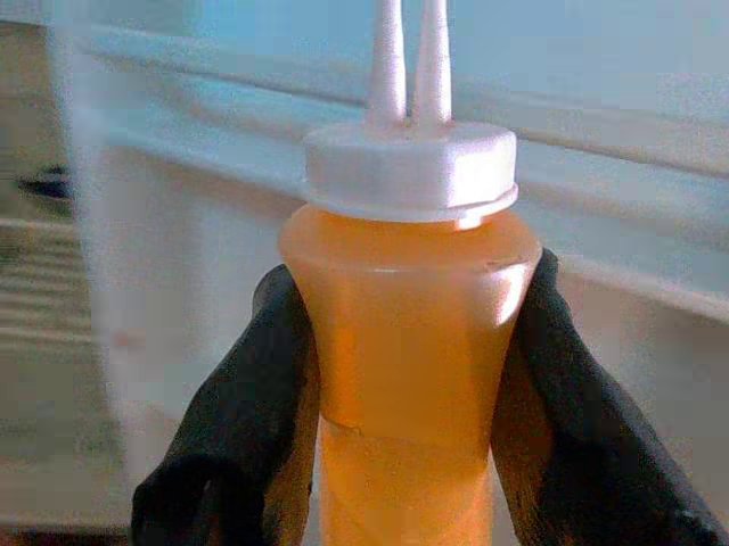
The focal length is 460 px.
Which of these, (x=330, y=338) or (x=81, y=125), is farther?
(x=81, y=125)

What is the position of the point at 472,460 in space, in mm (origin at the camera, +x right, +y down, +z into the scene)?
(19, 34, 83)

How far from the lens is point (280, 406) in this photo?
0.196ft

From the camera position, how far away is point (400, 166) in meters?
0.06

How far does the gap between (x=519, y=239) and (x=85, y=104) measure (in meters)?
0.23

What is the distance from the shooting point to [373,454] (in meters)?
0.08

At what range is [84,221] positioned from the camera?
9.69 inches

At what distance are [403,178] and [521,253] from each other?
0.072 feet

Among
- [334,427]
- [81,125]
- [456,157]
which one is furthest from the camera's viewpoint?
[81,125]

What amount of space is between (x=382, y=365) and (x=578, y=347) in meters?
0.03

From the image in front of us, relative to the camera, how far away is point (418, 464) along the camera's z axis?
8.1 cm

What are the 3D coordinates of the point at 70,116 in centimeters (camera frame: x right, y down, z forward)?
(-14.5, -7.5, 22.5)

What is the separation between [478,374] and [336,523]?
4.7 centimetres

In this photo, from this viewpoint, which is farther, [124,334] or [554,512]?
[124,334]

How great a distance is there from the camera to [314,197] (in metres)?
0.07

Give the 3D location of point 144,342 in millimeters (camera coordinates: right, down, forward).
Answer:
(-144, 48, 298)

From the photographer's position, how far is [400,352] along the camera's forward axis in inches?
2.73

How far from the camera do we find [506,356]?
0.07m

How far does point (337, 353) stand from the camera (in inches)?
2.86

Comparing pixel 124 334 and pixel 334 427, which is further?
pixel 124 334

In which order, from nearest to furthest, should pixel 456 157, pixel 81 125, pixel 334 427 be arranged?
1. pixel 456 157
2. pixel 334 427
3. pixel 81 125
